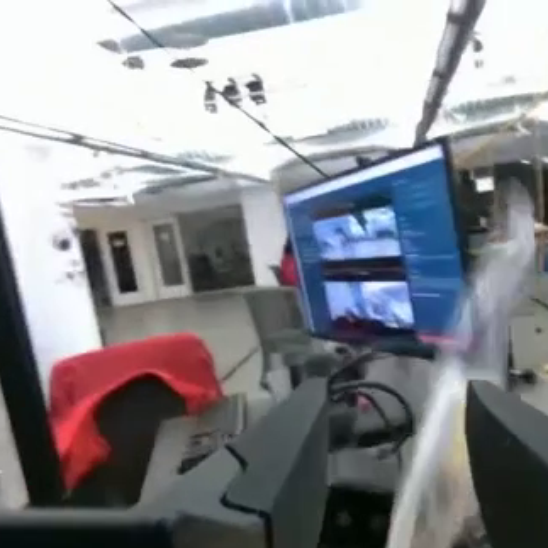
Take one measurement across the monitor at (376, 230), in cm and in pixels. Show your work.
True span ~ 37.9 cm
Opposite edges: (364, 167), (397, 340)
Apparent span = sqrt((397 - 364)**2 + (340 - 167)**2) = 176 px
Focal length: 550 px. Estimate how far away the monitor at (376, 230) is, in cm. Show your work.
Depth = focal length * true span / apparent span = 550 * 37.9 / 176 = 118.4 cm
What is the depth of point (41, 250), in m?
3.965
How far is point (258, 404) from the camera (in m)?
1.623
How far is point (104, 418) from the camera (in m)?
1.610
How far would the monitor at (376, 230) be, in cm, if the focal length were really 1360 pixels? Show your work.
Depth = focal length * true span / apparent span = 1360 * 37.9 / 176 = 292.9 cm
